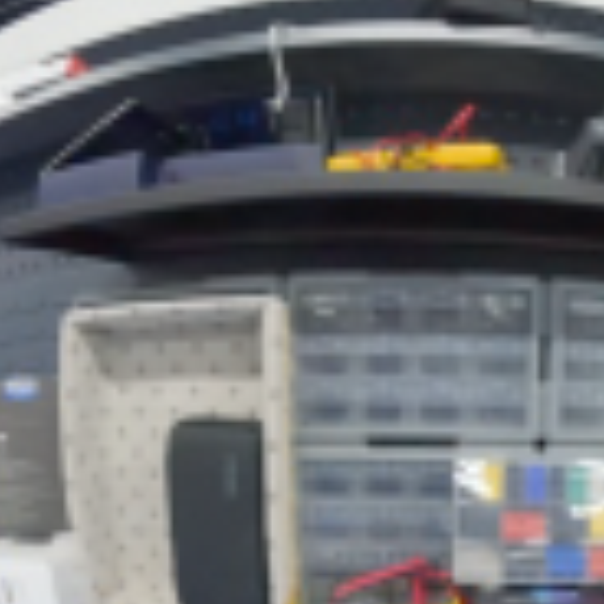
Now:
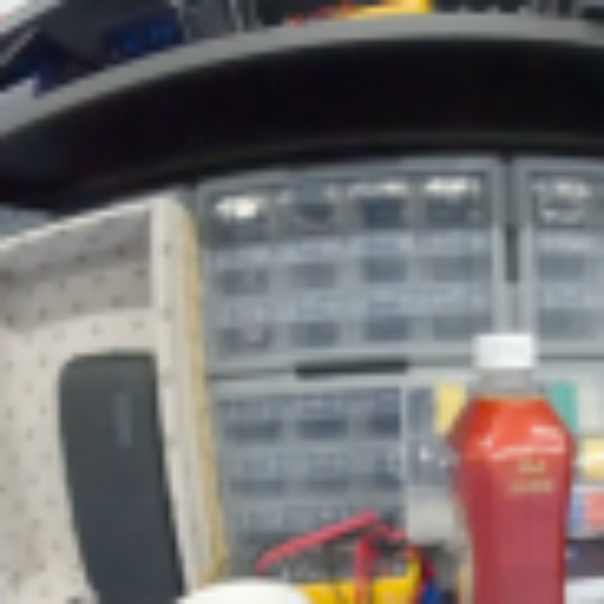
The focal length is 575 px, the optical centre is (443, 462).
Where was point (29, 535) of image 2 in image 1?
[114, 557]
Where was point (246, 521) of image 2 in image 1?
[316, 559]
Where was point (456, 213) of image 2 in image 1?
[502, 323]
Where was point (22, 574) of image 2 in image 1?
[108, 591]
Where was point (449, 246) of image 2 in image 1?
[495, 349]
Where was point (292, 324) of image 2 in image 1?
[364, 403]
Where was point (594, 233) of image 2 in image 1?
out of view
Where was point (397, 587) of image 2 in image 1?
out of view
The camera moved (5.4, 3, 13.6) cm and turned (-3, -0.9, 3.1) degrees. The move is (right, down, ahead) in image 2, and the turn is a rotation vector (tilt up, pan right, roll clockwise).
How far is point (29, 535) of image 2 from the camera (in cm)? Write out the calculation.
In image 1: (114, 557)
Lens distortion: too large to triangulate
Depth by eye ≈ 49.2 cm
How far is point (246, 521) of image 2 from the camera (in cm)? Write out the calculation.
In image 1: (316, 559)
Lens distortion: too large to triangulate
Depth by eye ≈ 52.9 cm
